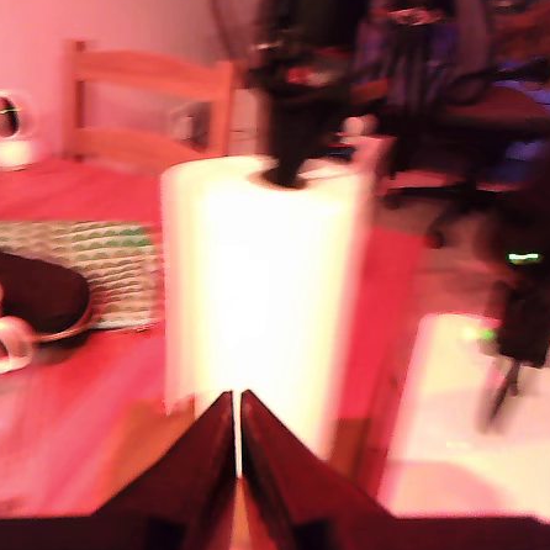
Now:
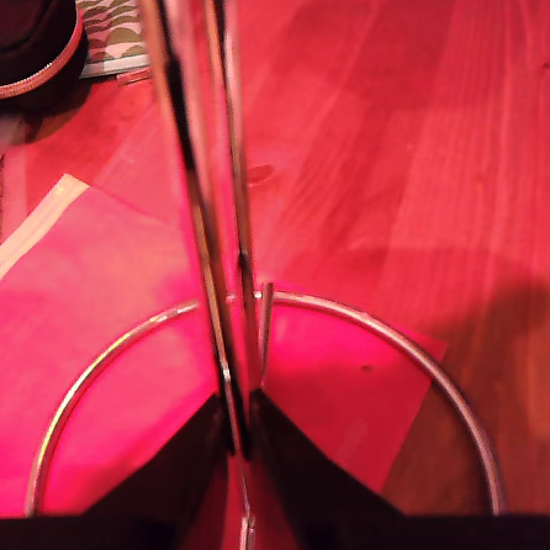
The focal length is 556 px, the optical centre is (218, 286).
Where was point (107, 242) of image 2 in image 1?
[80, 434]
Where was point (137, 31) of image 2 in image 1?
[122, 307]
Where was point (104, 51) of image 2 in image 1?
[101, 316]
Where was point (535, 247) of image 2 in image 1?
hidden
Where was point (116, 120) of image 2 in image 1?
[99, 359]
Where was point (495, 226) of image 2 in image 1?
hidden
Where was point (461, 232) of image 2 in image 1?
hidden
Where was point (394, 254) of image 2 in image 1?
hidden
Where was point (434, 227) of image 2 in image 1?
hidden
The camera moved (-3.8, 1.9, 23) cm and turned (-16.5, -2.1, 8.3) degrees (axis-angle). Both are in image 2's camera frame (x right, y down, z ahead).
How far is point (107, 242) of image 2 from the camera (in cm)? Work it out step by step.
Same point in image 1: (80, 434)
Lens distortion: small
Corrected for the turn = (80, 434) rotated by (16.5, 2.1, -8.3) degrees = (117, 286)
Shift in y = 286 - 242 = 44 px
Pixels from centre = 286 - 286 = 0 px
Depth = (focal length · move down - pixels from centre · move ahead) / shift = (556 · 1.9 - 0 · 23) / 44 = (1056.4 - 0) / 44 = 1056.4 / 44 = 24.0 cm
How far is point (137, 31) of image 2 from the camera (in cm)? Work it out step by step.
Same point in image 1: (122, 307)
Lens distortion: small
Corrected for the turn = (122, 307) rotated by (16.5, 2.1, -8.3) degrees = (133, 158)
Shift in y = 158 - 31 = 127 px
Pixels from centre = 158 - 286 = -128 px
Depth = (focal length · move down - pixels from centre · move ahead) / shift = (556 · 1.9 - (-128) · 23) / 127 = (1056.4 - (-2944)) / 127 = 4000.4 / 127 = 31.5 cm
